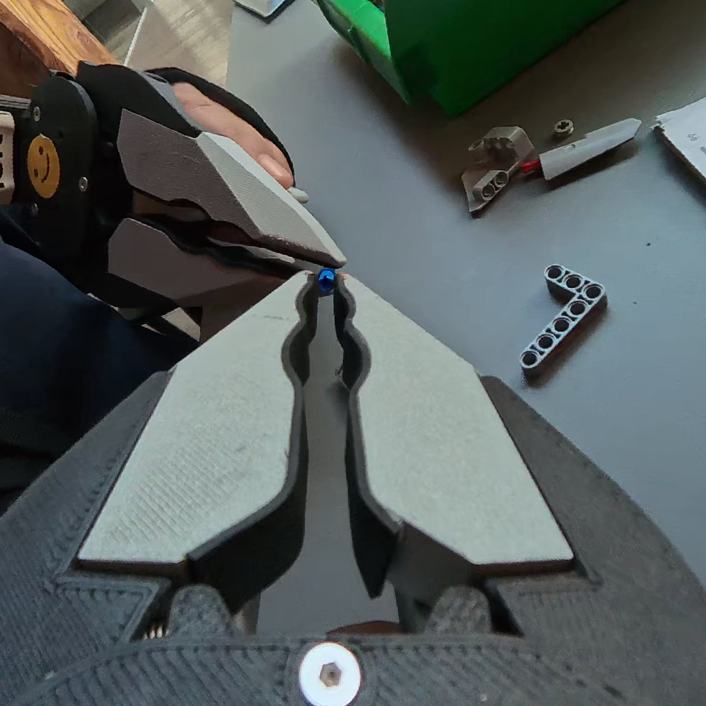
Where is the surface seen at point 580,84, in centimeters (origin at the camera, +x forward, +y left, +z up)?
(23.8, -10.5, 12.7)

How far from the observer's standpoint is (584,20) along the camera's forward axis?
0.25m

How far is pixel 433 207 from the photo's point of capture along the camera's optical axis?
245 millimetres

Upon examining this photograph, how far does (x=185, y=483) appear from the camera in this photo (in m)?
0.07

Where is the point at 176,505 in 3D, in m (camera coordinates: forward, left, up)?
(0.071, 0.025, -0.021)

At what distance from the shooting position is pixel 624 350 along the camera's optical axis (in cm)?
17.4

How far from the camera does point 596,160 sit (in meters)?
0.21

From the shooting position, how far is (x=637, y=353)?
0.17 meters

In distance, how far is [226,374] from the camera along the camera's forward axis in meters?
0.10

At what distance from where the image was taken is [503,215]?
0.22m

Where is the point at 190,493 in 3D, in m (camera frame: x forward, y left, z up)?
(0.073, 0.023, -0.020)

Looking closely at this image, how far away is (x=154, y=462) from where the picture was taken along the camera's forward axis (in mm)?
77
